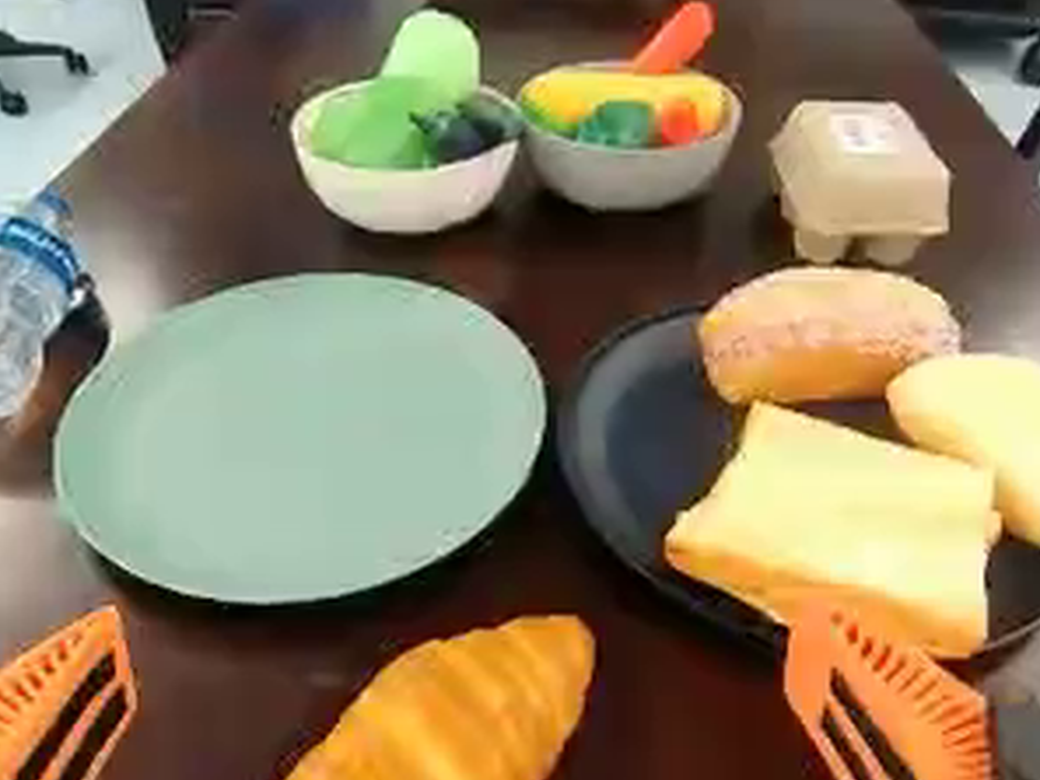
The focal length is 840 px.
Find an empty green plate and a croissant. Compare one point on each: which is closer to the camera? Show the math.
Empty green plate: pixel (302, 442), depth ≈ 44.8 cm
Croissant: pixel (432, 743), depth ≈ 28.3 cm
Depths: 28.3 < 44.8
Closer: croissant
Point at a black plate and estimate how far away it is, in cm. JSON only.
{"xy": [639, 494], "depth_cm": 41.1}
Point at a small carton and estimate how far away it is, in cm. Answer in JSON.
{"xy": [859, 183], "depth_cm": 53.4}
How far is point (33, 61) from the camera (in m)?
2.975
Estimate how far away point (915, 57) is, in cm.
84.1
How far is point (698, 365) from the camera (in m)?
0.485
